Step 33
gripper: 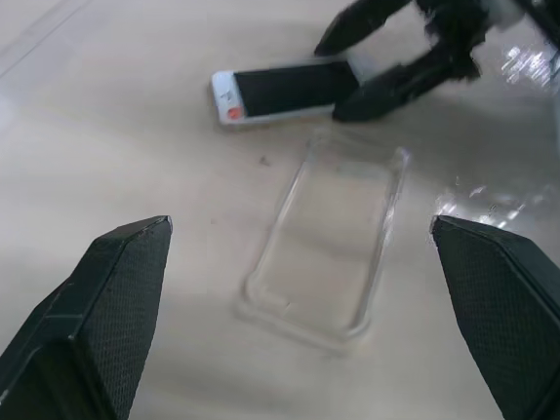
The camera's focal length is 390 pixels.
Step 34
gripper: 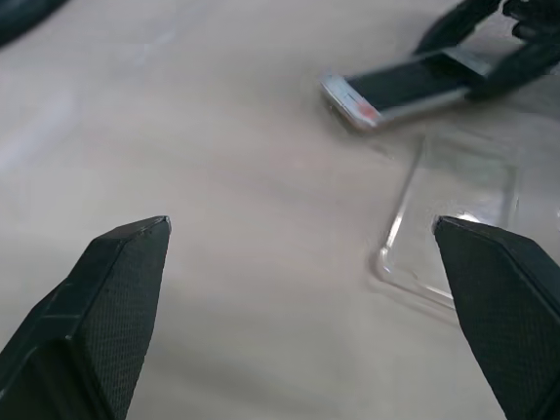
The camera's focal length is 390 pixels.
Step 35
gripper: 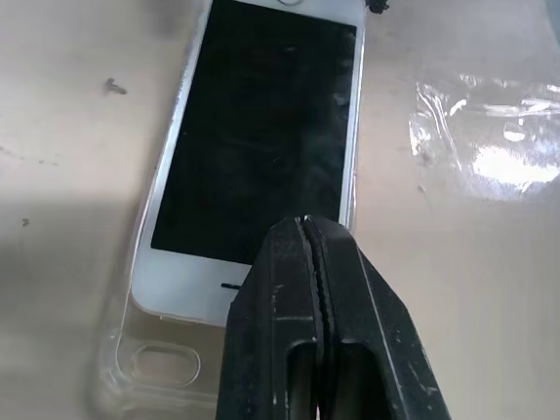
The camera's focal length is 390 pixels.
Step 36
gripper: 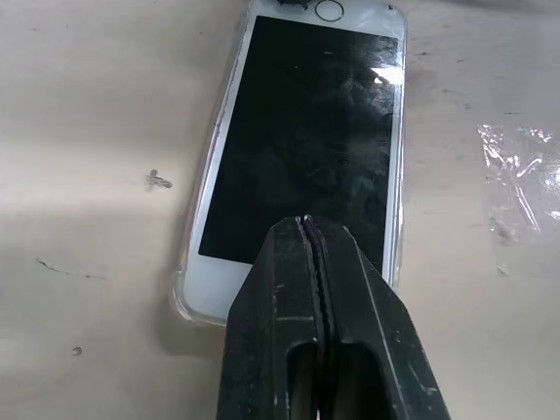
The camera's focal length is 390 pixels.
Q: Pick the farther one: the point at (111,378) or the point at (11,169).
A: the point at (11,169)
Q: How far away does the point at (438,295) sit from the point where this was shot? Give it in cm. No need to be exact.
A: 11 cm
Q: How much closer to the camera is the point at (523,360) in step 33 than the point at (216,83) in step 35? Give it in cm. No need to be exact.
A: 5 cm
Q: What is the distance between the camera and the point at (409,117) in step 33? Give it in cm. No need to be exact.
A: 25 cm
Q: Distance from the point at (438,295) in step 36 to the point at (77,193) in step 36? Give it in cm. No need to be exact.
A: 11 cm
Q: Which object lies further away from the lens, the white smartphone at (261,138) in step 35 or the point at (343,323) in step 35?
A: the white smartphone at (261,138) in step 35
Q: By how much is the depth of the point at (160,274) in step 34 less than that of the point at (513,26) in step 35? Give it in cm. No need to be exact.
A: 7 cm
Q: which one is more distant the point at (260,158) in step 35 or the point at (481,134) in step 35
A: the point at (481,134) in step 35
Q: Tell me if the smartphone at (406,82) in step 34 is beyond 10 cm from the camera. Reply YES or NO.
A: YES
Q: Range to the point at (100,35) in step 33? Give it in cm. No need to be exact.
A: 29 cm
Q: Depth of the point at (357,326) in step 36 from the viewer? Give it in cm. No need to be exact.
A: 6 cm
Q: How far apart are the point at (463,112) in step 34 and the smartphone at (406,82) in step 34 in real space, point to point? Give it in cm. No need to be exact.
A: 4 cm
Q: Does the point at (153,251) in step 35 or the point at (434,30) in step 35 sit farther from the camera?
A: the point at (434,30) in step 35
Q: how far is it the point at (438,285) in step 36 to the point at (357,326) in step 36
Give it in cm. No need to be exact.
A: 6 cm
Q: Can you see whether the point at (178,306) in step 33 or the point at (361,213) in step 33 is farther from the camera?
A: the point at (361,213) in step 33
